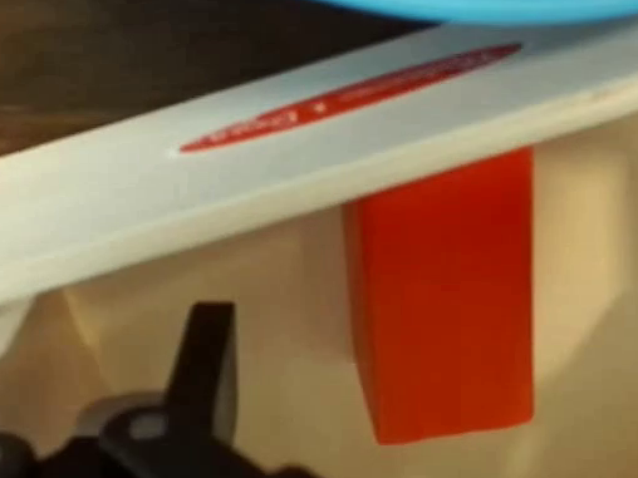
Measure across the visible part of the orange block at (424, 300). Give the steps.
Real size ~ 3.1 cm
Endpoints: (353, 308), (532, 289)
Size in pixels = sqrt((532 - 353)**2 + (308 - 289)**2) = 180 px
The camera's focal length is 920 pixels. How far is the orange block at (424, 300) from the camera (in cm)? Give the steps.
Distance from the camera = focal length * real size / size in pixels = 920 * 3.1 / 180 = 15.8 cm
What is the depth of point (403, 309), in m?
0.156
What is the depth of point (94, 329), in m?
0.184
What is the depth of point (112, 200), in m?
0.125
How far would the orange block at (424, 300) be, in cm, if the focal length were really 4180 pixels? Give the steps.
Distance from the camera = focal length * real size / size in pixels = 4180 * 3.1 / 180 = 72.0 cm
